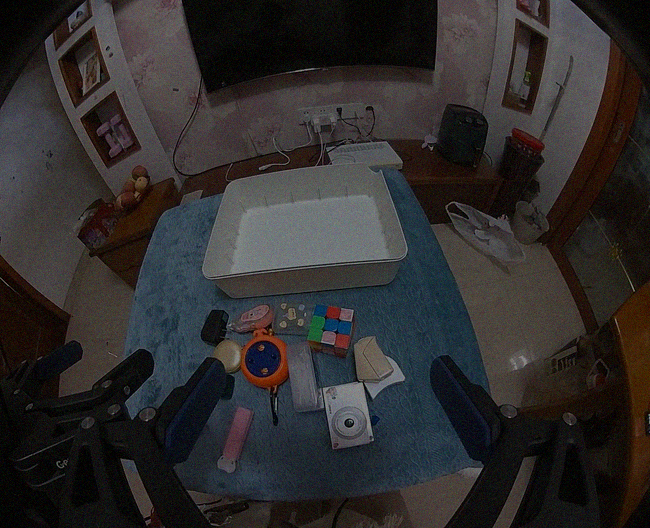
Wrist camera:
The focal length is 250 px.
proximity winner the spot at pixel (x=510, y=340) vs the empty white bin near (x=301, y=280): The empty white bin near (x=301, y=280)
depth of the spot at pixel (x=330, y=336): 320 millimeters
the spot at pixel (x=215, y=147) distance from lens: 1093 millimeters
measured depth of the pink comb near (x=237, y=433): 291 millimeters
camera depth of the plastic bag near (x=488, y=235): 1196 millimeters
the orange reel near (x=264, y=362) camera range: 329 millimeters
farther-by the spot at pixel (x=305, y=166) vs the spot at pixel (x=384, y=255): 656 millimeters
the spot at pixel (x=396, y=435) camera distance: 293 millimeters
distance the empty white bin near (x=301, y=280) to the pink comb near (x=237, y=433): 245 millimeters
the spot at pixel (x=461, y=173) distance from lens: 1037 millimeters
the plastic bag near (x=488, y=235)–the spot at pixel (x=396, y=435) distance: 1311 millimeters
